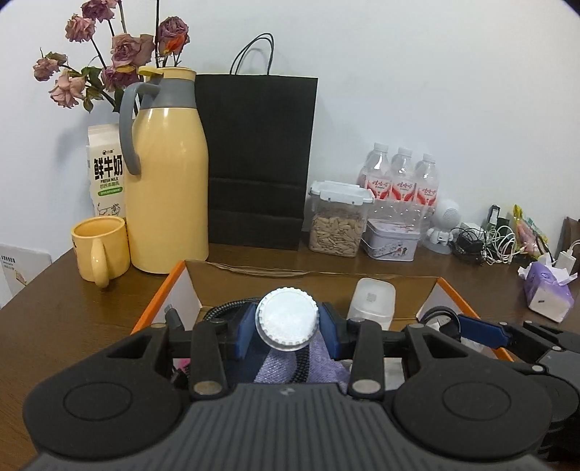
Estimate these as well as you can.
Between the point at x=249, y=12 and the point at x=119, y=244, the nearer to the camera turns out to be the point at x=119, y=244.
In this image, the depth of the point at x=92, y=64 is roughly 43.9cm.
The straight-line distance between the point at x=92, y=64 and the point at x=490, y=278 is 109.2cm.
